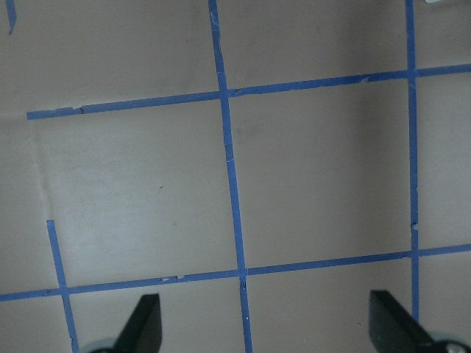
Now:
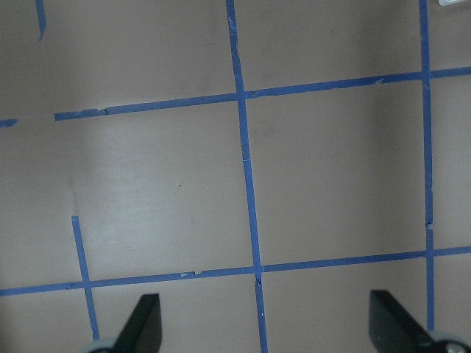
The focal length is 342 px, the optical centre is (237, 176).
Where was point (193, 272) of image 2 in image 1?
[175, 276]
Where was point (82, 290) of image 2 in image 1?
[59, 297]
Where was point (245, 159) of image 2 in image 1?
[228, 160]
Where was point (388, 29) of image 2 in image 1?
[373, 26]
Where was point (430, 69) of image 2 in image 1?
[416, 68]
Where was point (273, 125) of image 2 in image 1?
[257, 124]
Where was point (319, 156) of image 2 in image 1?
[304, 156]
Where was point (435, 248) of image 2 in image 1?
[420, 248]
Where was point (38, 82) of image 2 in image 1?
[9, 79]
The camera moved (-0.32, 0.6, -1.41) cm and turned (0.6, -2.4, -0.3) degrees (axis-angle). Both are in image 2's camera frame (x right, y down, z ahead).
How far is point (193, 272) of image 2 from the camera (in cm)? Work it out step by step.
In image 1: (175, 276)
Lens distortion: small
Without the rotation = (175, 276) rotated by (-0.6, 2.4, 0.3) degrees = (189, 279)
Disparity in y = 279 − 272 = 7 px, too small to triangulate
Depth ≈ 48.8 cm
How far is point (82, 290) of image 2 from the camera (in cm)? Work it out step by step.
In image 1: (59, 297)
Lens distortion: small
Without the rotation = (59, 297) rotated by (-0.6, 2.4, 0.3) degrees = (76, 298)
Disparity in y = 298 − 290 = 8 px, too small to triangulate
Depth ≈ 49.6 cm
